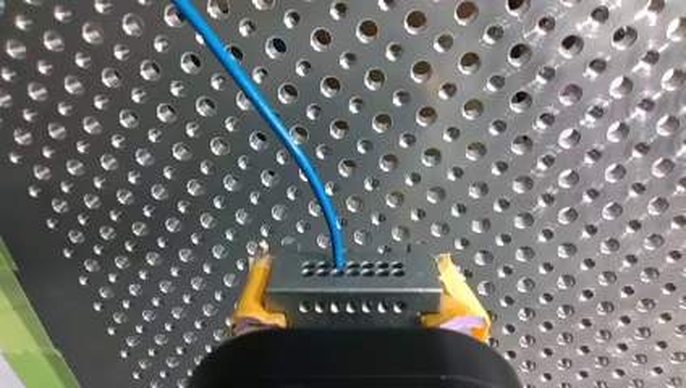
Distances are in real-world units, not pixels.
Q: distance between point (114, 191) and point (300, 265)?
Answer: 17.5 cm
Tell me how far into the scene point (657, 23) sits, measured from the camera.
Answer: 19.1 cm
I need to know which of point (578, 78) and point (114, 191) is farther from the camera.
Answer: point (114, 191)
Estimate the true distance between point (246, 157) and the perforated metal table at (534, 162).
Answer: 13.7 cm
